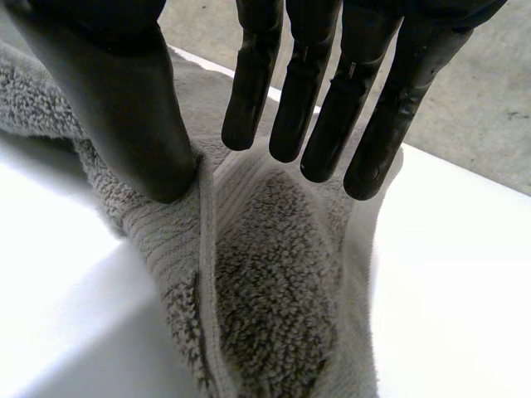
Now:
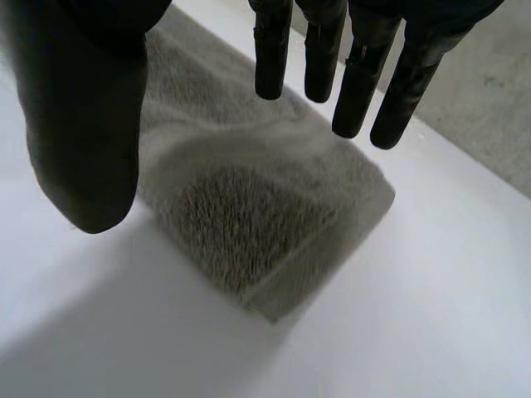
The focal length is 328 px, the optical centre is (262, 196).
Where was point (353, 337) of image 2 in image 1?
out of view
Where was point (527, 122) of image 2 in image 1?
out of view
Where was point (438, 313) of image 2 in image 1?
out of view
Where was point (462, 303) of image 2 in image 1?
out of view
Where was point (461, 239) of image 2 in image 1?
out of view
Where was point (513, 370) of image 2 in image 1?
out of view
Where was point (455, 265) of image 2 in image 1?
out of view
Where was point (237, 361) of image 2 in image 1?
out of view
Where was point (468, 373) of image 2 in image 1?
out of view
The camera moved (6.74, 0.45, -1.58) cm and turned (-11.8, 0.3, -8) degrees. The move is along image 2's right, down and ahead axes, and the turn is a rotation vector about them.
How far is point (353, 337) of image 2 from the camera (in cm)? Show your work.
Same point in image 1: out of view, so can't triangulate
Depth by eye ~ 26.2 cm
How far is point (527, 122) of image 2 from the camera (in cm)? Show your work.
Same point in image 1: out of view, so can't triangulate
Depth by eye ~ 50.3 cm
